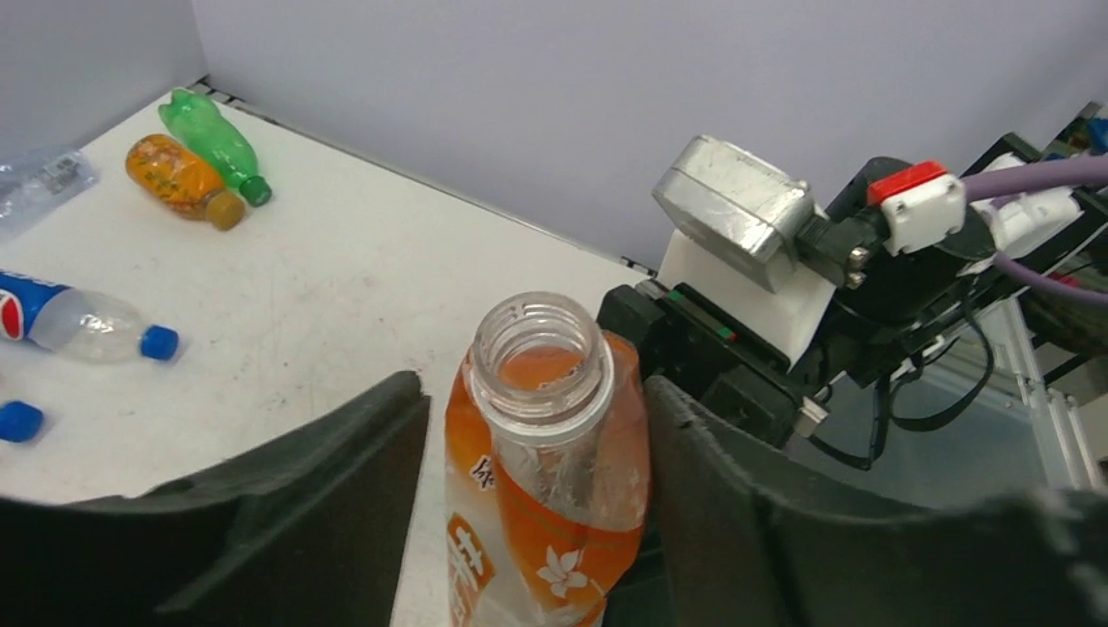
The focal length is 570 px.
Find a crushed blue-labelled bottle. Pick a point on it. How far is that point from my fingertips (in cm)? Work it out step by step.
Where the fingertips would meet: at (531, 385), depth: about 14.9 cm
Crushed blue-labelled bottle: at (75, 320), depth: about 48.9 cm
Forward = object depth - fingertip depth = 48.9 - 14.9 = 34.0 cm
Right of the fingertips: about -41.1 cm
Down from the fingertips: about -1.7 cm
Straight-line distance = sqrt(forward^2 + right^2 + down^2) = sqrt(34.0^2 + (-41.1)^2 + (-1.7)^2) = 53.4 cm
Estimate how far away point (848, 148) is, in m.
0.617
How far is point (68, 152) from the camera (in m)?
0.606
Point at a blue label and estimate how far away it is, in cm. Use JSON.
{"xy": [29, 293], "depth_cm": 48.3}
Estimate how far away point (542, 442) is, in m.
0.117
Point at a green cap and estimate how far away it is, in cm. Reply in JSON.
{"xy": [255, 190], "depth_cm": 64.9}
